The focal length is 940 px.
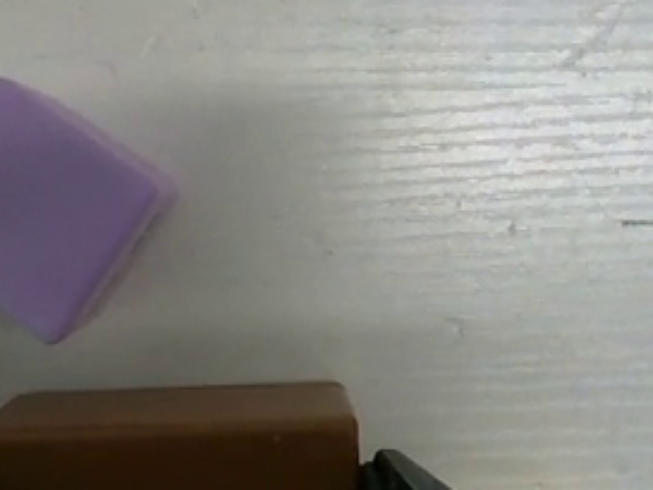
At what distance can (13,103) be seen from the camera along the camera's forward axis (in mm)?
134

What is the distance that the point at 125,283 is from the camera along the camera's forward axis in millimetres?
165

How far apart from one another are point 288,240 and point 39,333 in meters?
0.05

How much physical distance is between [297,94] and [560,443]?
7.6 cm

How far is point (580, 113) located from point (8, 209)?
9.6cm

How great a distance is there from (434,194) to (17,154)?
0.233ft

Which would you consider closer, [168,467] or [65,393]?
[168,467]

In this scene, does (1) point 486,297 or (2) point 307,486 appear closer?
(2) point 307,486

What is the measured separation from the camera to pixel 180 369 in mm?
167

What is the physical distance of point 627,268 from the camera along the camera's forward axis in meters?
0.17

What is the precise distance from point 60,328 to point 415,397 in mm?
65

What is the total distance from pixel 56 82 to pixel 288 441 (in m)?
0.08

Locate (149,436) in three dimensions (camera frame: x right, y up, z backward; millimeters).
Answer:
(-26, -28, -135)

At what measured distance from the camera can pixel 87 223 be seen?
13.6 centimetres

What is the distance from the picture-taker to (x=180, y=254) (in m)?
0.17

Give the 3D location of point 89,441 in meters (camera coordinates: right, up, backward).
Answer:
(-0.035, -0.029, -0.134)

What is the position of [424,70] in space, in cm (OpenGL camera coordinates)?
(1.6, 2.9, -16.6)

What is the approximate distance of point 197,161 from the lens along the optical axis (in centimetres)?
16.5

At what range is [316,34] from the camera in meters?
0.17

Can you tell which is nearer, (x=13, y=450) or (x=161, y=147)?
(x=13, y=450)

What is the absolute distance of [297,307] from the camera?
0.17m
